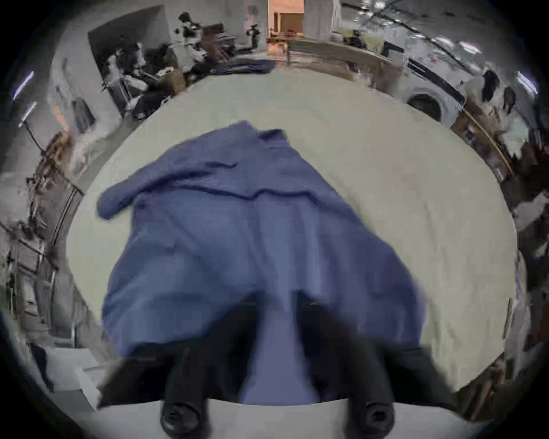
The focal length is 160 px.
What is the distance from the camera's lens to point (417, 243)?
186 mm

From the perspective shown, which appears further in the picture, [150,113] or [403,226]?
[150,113]

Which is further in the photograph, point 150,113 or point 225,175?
point 150,113

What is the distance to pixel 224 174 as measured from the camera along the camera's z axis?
0.730 feet

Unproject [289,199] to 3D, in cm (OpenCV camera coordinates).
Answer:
(1.9, -2.7, 20.3)

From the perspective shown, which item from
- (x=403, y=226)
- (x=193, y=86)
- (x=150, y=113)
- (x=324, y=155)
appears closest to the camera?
(x=403, y=226)

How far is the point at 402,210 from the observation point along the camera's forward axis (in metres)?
0.21

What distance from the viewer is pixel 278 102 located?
337 millimetres

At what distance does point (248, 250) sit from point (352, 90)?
26.38 inches

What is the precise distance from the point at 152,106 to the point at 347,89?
232.1cm

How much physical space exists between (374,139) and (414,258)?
0.26 meters

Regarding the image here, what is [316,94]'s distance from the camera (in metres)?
0.38

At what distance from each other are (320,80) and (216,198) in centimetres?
62.9

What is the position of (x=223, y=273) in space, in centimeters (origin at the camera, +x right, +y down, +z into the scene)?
(-5.6, 5.8, 16.6)

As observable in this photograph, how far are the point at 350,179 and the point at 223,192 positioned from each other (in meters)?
0.19

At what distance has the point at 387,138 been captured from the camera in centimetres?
29.7

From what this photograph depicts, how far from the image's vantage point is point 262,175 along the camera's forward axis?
21.9 centimetres

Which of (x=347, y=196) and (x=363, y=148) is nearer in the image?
(x=347, y=196)

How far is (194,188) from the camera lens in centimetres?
21.7

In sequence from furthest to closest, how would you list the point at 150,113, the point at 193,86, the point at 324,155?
the point at 150,113 → the point at 193,86 → the point at 324,155

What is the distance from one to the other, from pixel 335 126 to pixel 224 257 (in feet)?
1.08

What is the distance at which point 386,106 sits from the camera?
0.41m

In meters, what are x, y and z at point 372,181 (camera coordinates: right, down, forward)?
(0.161, -0.064, 0.232)
